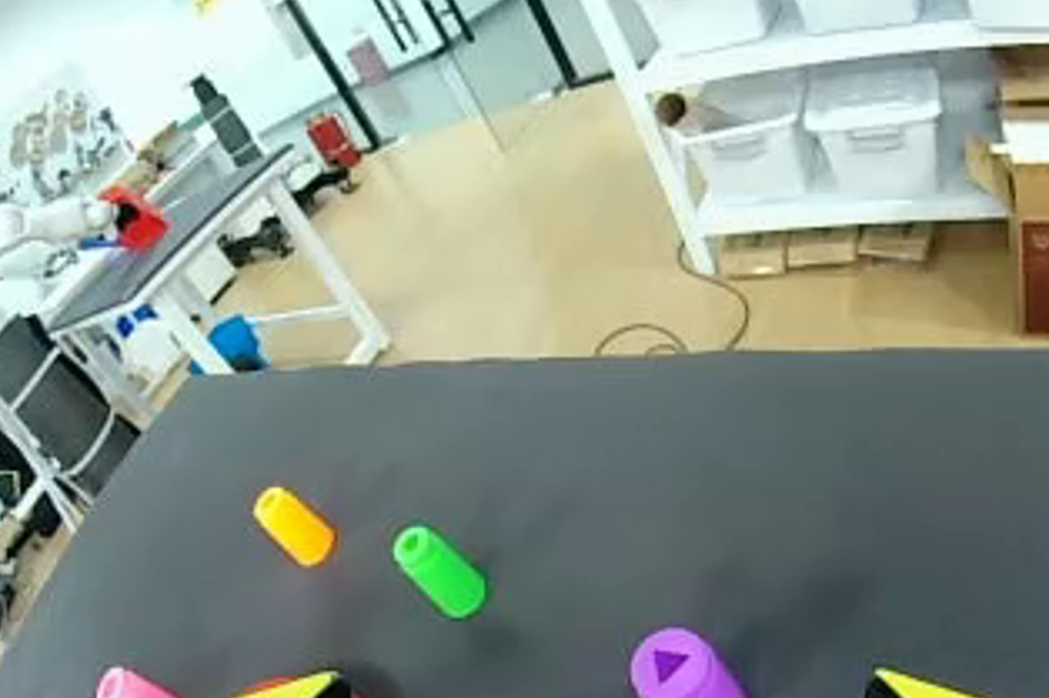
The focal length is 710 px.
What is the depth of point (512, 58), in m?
3.820
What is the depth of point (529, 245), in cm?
240.7
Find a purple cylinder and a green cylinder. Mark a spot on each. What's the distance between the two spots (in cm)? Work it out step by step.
Purple cylinder: at (683, 679), depth ≈ 24.5 cm
Green cylinder: at (422, 552), depth ≈ 35.3 cm
Offset in the image plane ≈ 13.0 cm
Depth offset = 35.3 - 24.5 = 10.8 cm
Total distance = √(offset in the image plane² + depth offset²) = √(13.0² + 10.8²) = 16.9 cm
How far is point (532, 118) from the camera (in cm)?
347.6
